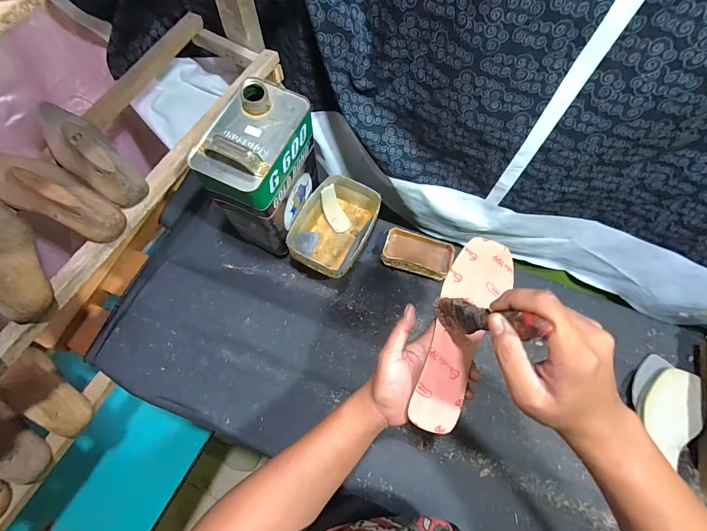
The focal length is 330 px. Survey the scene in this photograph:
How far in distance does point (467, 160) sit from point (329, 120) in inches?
13.58

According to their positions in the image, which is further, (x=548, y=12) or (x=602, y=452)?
(x=548, y=12)

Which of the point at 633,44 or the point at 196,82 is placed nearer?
the point at 633,44

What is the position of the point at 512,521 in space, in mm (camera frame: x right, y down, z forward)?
(235, 378, 490)

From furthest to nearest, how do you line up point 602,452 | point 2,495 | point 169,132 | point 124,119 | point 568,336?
point 124,119 → point 169,132 → point 2,495 → point 602,452 → point 568,336

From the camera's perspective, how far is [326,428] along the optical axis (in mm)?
369

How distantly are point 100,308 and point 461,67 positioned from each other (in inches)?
29.39

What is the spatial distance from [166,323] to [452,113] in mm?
628

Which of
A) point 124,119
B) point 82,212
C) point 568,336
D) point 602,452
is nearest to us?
point 568,336

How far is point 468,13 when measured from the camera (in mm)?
448

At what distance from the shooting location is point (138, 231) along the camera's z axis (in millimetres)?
648

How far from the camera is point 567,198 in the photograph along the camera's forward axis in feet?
2.230

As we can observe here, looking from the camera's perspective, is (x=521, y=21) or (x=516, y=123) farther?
(x=516, y=123)

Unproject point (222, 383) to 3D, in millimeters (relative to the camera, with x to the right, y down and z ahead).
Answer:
(-218, 196, 552)

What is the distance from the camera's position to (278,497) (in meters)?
0.336

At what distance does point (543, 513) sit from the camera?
0.500 meters

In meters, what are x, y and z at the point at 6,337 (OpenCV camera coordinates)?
(-0.416, 0.086, 0.398)

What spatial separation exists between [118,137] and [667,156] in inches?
47.92

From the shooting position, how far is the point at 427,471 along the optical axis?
50.9cm

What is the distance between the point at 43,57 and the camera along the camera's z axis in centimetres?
73.9

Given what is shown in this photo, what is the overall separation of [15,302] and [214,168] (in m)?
0.265

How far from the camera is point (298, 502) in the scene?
0.343 m

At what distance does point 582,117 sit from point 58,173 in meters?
0.769
